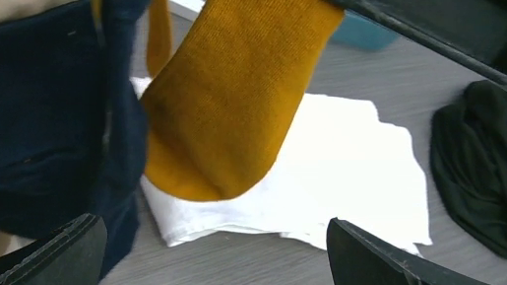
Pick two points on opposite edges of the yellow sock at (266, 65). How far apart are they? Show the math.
True size ≈ 5.4 cm
Edge pixels: (191, 29), (308, 85)
Apparent size = sqrt((308 - 191)^2 + (85 - 29)^2) = 130 px
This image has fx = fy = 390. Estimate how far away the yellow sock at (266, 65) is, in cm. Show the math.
Depth = focal length * true size / apparent size = 390 * 5.4 / 130 = 16.2 cm
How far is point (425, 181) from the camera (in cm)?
51.8
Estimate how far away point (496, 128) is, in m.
0.546
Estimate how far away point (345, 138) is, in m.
0.515
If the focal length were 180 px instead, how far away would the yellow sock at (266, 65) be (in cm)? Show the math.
Depth = focal length * true size / apparent size = 180 * 5.4 / 130 = 7.5 cm
